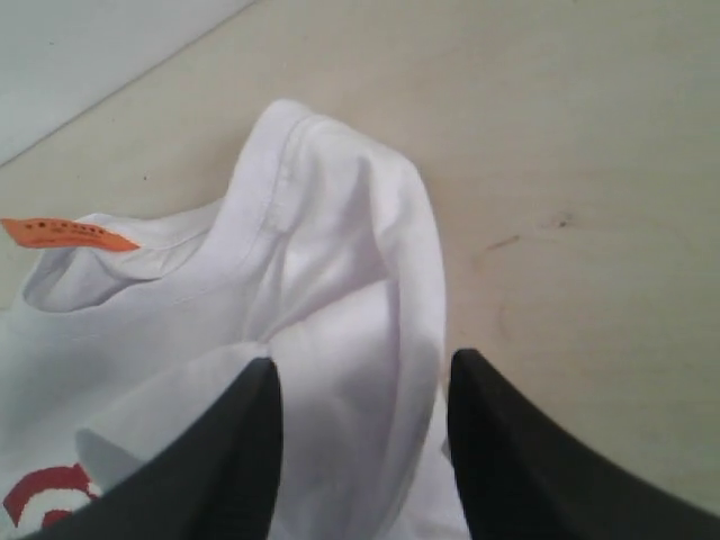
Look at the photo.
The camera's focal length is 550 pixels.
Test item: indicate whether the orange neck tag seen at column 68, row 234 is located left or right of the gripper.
Left.
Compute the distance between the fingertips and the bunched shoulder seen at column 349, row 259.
2.1 inches.
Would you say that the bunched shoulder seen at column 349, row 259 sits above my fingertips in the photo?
Yes.
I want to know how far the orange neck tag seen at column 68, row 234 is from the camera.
8.4 inches.
